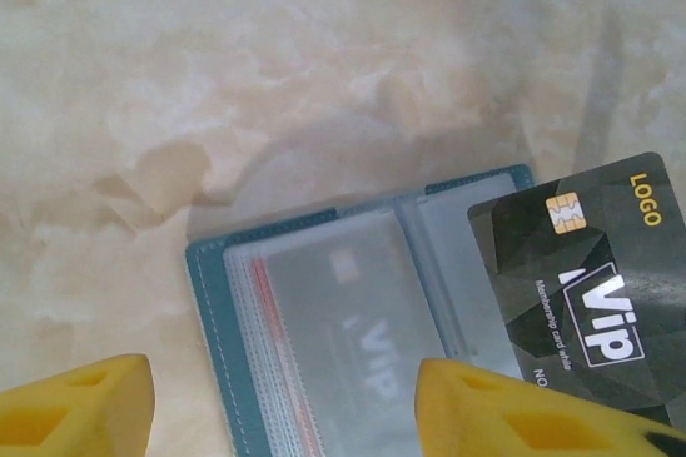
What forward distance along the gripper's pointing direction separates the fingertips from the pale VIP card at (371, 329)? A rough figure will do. roughly 6 cm
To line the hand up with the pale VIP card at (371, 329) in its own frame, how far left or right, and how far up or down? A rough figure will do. 3 cm to the right, then 4 cm down
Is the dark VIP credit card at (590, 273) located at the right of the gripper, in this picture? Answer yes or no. yes
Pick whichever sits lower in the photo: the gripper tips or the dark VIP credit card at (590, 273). the gripper tips
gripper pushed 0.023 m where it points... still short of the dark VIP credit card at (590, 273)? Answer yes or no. yes
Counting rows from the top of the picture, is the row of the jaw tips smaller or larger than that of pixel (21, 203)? larger
